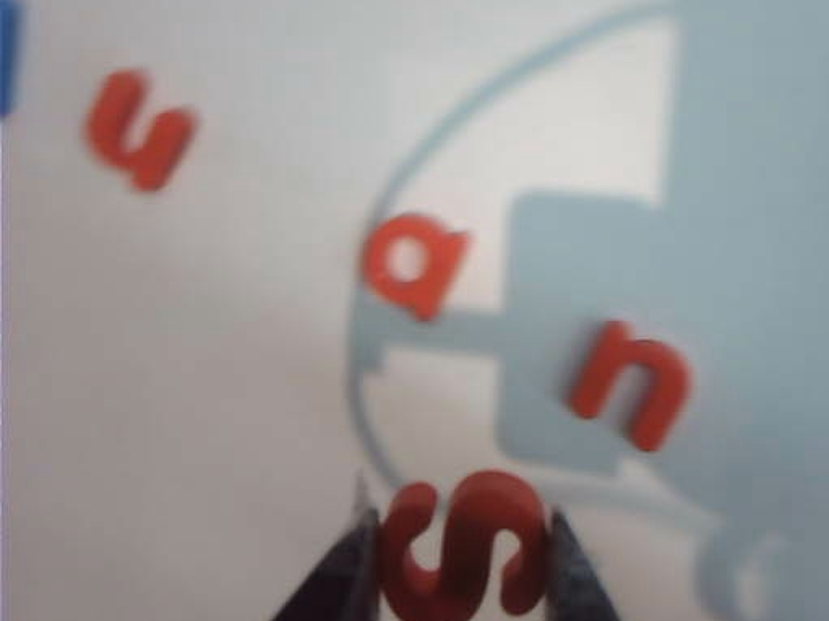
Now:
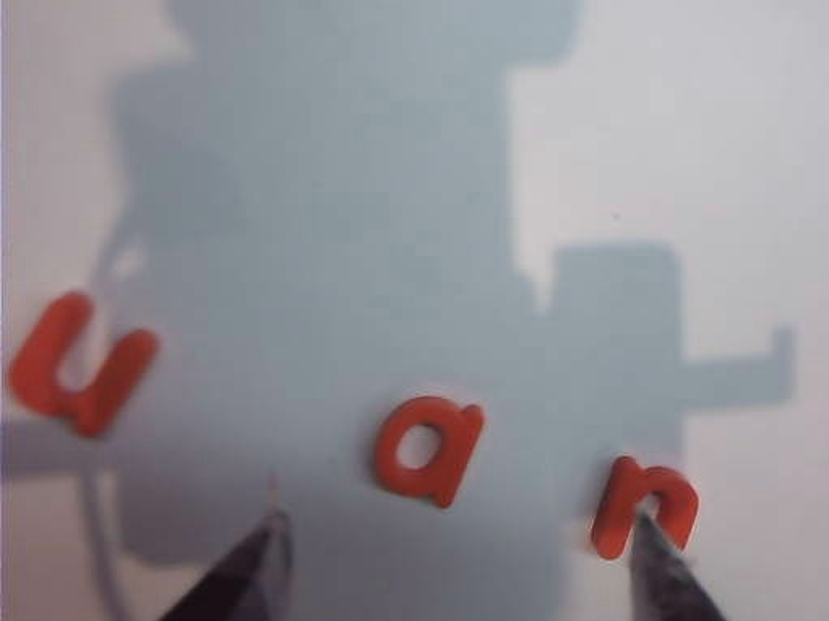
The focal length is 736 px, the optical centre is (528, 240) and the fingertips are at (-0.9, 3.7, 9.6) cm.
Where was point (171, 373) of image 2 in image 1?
[204, 152]
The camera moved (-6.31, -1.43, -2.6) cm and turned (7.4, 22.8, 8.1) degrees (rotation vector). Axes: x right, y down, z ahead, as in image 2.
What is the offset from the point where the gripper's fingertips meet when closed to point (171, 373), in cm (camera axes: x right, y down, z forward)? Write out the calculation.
In image 1: (204, 152)
Lens distortion: small
Corrected for the turn = (204, 152) rotated by (-7.4, -22.8, -8.1) degrees = (-252, 323)
Disparity in x = -252 - 171 = -423 px
Pixels from centre = -252 - 528 = -780 px
Depth = (focal length * move right - pixels from centre * move ahead) / disparity = (736 * (-6.31) - (-780) * (-2.6)) / (-423) = (-4644.16 - 2028) / (-423) = -6672.16 / (-423) = 15.8 cm
Right of the camera = (x - centre x) * depth / focal length = (171 - 528) * 15.8 / 736 = -7.7 cm
Down from the camera = (y - centre y) * depth / focal length = (373 - 240) * 15.8 / 736 = 2.9 cm
Offset = (right, down, depth) - fingertips = (-7.7, 2.9, 15.8) - (-0.9, 3.7, 9.6) = (-6.8, -0.8, 6.2) cm
Between the fingers? no
